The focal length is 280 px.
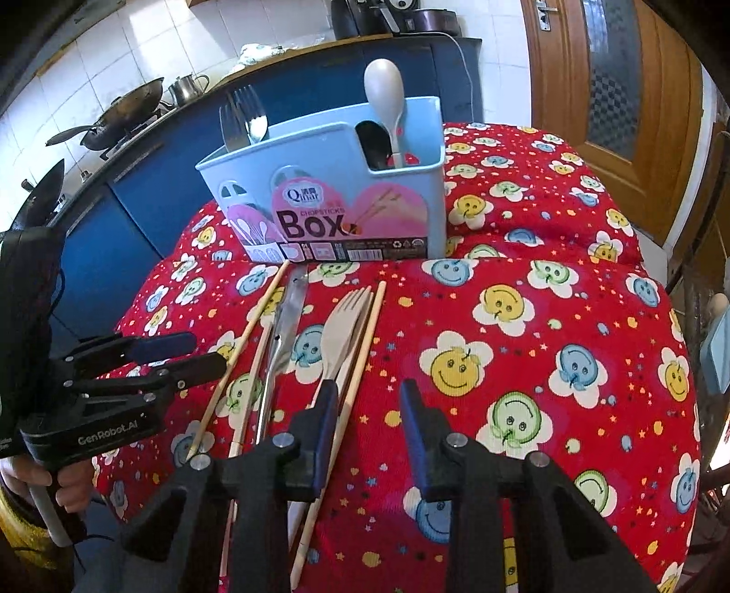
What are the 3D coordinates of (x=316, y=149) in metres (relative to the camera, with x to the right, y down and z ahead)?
(-0.030, -0.101, 0.146)

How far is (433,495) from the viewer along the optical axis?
0.065m

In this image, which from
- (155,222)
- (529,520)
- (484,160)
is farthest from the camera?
(155,222)

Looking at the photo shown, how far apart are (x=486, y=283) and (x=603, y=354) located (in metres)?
0.092

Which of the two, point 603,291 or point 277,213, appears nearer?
point 603,291

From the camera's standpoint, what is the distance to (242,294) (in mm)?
222

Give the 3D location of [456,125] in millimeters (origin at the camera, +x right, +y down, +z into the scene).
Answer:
(145, -307, 356)

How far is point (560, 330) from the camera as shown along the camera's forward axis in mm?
138

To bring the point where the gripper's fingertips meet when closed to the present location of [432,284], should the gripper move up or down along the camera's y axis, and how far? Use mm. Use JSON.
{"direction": "up", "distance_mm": 58}

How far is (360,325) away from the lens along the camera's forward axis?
168 mm

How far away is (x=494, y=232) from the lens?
21.9cm

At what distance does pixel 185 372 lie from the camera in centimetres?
13.6

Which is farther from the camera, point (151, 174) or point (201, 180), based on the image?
point (201, 180)

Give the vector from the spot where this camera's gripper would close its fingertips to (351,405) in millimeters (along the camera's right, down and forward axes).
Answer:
(-9, 10, 13)

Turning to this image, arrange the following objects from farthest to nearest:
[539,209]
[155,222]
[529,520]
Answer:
[155,222] > [539,209] > [529,520]

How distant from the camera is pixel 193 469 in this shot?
6.1 centimetres

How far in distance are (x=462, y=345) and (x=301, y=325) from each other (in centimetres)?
10.4

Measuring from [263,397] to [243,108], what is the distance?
0.785 ft

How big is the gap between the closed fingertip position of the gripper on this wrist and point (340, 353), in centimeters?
3.6

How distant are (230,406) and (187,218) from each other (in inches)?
26.79

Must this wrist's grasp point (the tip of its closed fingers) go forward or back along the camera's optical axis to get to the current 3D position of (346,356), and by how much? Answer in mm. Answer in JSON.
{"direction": "forward", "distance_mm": 29}

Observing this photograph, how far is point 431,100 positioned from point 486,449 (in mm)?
204

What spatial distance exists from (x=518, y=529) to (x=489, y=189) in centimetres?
26.6

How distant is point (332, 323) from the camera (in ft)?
0.566

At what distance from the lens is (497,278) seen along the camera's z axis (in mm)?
170

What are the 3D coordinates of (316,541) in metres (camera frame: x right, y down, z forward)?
(-0.025, 0.111, 0.104)

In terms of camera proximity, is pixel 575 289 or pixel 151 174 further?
pixel 151 174
